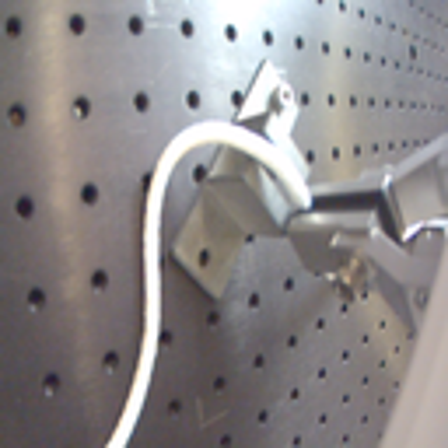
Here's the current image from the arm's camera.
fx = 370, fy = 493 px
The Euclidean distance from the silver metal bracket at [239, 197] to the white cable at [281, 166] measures 1.0 in.
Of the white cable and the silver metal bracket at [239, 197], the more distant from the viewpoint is the silver metal bracket.
